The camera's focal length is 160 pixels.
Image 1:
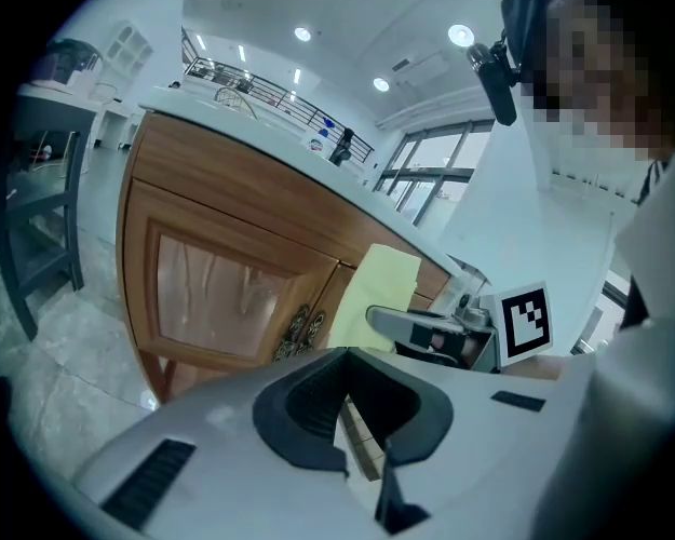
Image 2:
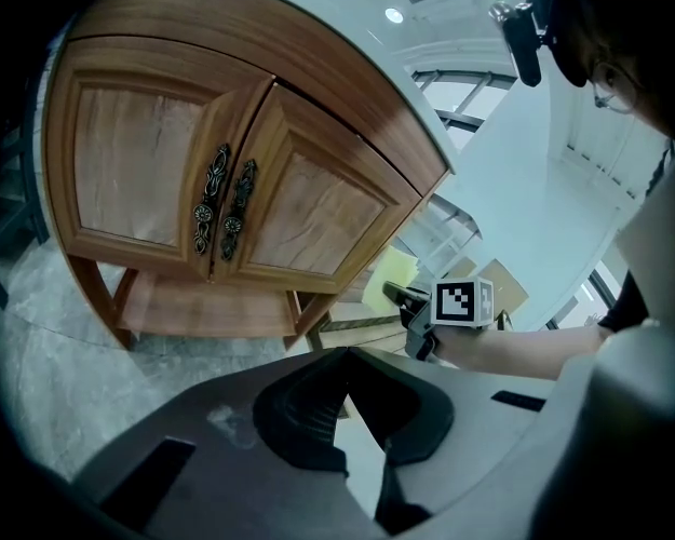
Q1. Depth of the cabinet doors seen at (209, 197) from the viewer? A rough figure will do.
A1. That's 0.14 m.

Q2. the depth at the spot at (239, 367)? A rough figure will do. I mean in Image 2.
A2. 0.46 m, roughly.

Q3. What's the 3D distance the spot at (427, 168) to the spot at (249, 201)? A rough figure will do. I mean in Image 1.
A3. Estimated: 4.68 m.

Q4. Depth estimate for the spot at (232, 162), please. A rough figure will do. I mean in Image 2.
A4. 0.13 m or so.

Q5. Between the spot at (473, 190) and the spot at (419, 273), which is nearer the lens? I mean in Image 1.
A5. The nearer one is the spot at (419, 273).

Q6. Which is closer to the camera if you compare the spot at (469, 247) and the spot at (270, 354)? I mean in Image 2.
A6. The spot at (270, 354) is nearer the lens.

